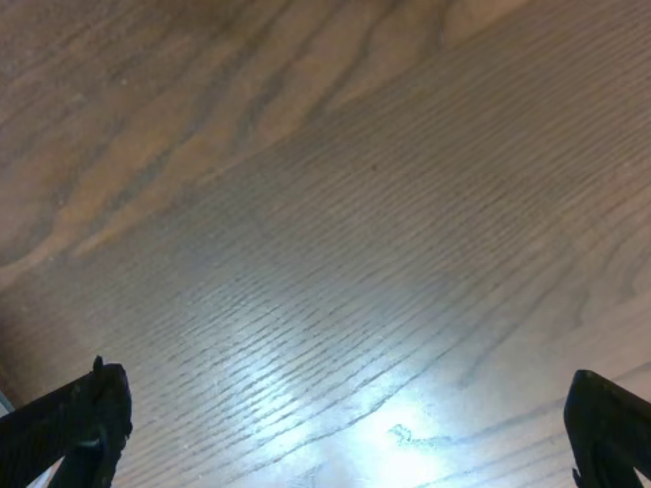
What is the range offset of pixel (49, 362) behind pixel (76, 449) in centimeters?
16.7 centimeters.
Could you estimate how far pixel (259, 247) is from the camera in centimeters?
23.9 centimeters.
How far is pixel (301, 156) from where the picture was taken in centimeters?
22.8 centimeters.
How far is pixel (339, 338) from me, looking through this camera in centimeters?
25.3 centimeters.
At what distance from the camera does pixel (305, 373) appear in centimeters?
25.8 centimeters.
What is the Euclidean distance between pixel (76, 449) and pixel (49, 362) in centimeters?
20.0 centimeters.
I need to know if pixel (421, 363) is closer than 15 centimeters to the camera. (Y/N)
N.
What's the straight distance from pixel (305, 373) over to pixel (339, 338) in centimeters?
2.9 centimeters.
